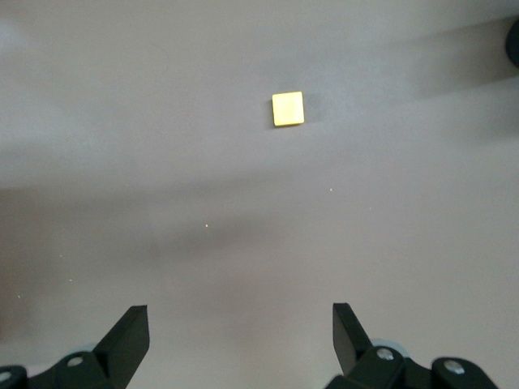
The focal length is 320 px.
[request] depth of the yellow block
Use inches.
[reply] Approx. 20.7 inches
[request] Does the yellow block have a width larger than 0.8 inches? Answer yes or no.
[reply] Yes
